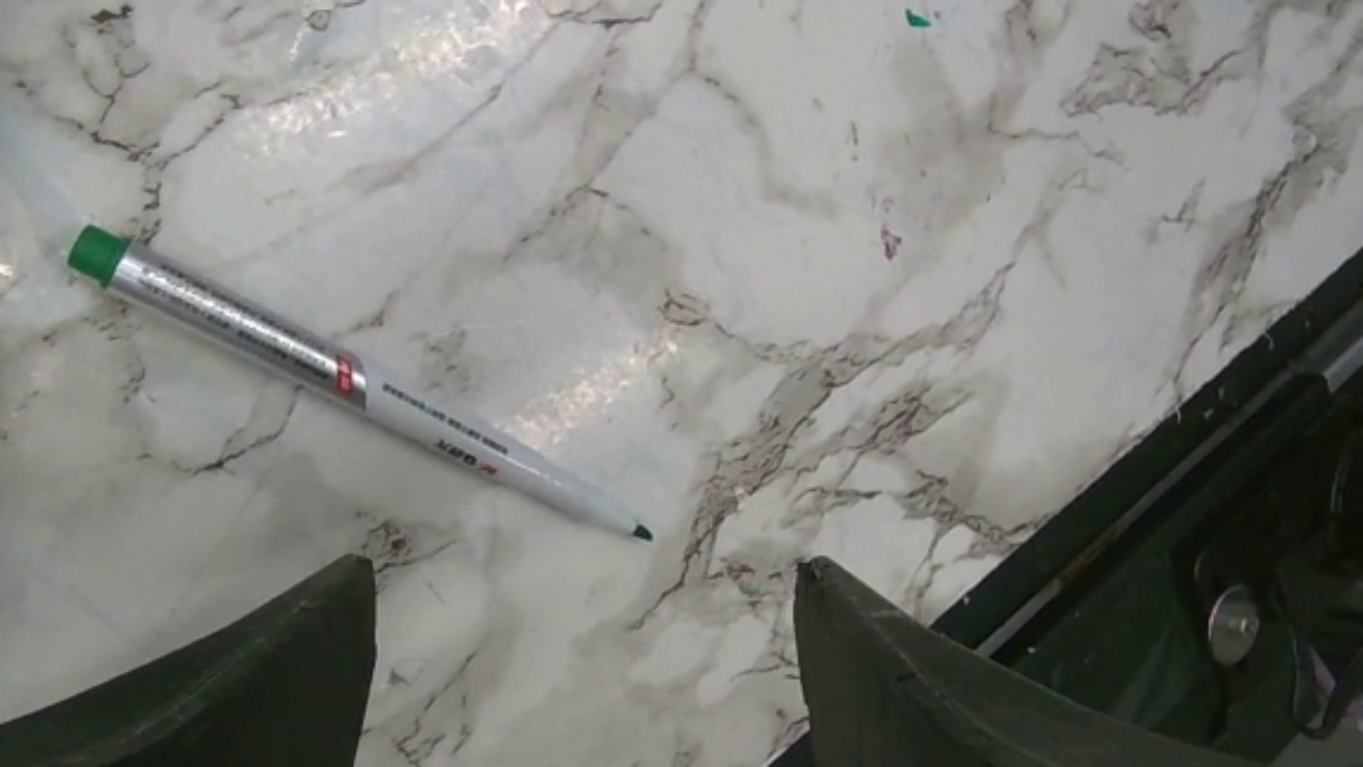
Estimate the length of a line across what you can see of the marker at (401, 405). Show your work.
Real span ≈ 13.5 cm
Edge pixels: (77, 243), (650, 530)
Apparent span = √((650 - 77)² + (530 - 243)²) = 641 px
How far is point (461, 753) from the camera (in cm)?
21.8
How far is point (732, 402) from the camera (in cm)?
24.1
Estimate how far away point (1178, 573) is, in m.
0.333
